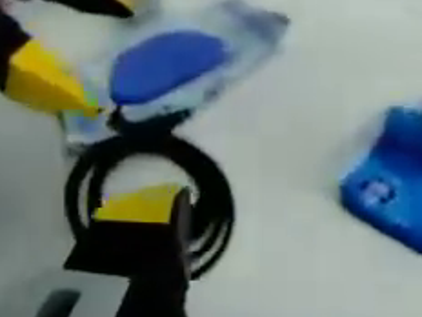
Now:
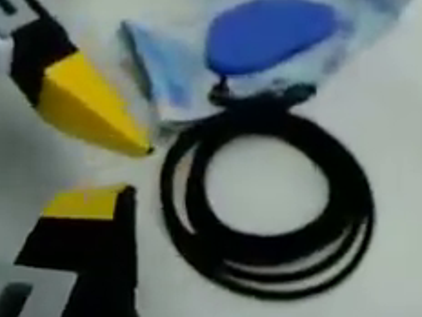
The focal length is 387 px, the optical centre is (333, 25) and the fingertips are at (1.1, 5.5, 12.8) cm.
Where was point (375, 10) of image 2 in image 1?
[258, 40]
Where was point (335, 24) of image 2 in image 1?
[222, 55]
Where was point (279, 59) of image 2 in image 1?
[170, 87]
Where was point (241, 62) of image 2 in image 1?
[137, 92]
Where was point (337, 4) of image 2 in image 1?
[225, 37]
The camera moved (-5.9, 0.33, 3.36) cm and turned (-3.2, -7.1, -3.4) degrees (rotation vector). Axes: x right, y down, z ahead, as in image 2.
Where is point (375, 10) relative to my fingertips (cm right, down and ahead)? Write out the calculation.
Same point in image 1: (258, 40)
Lens distortion: small
Without the rotation = (258, 40) rotated by (3.2, 7.1, 3.4) degrees = (307, 15)
Parallax in x = 307 − 375 = -68 px
Pixels from centre = 307 − 333 = -26 px
Depth = (focal length × move right − pixels from centre × move ahead) ÷ parallax = (387 × (-5.9) − (-26) × 3.36) ÷ (-68) = (-2283.3 − (-87.36)) ÷ (-68) = -2195.94 ÷ (-68) = 32.3 cm
Right of the camera = (x − centre x) × depth ÷ focal length = (375 − 333) × 32.3 ÷ 387 = 3.5 cm
Down from the camera = (y − centre y) × depth ÷ focal length = (10 − 25) × 32.3 ÷ 387 = -1.3 cm
Offset = (right, down, depth) − fingertips = (3.5, -1.3, 32.3) − (1.1, 5.5, 12.8) = (2.4, -6.8, 19.5) cm
Would the fingertips close on that exact spot? no
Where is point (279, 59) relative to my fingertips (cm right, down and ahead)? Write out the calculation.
Same point in image 1: (170, 87)
Lens distortion: too large to triangulate
Estimated depth ≈ 26.7 cm
Right of the camera = (x − centre x) × depth ÷ focal length = (279 − 333) × 26.7 ÷ 387 = -3.7 cm
Down from the camera = (y − centre y) × depth ÷ focal length = (59 − 25) × 26.7 ÷ 387 = 2.3 cm
Offset = (right, down, depth) − fingertips = (-3.7, 2.3, 26.7) − (1.1, 5.5, 12.8) = (-4.8, -3.2, 13.9) cm
Would the fingertips close on that exact spot? no
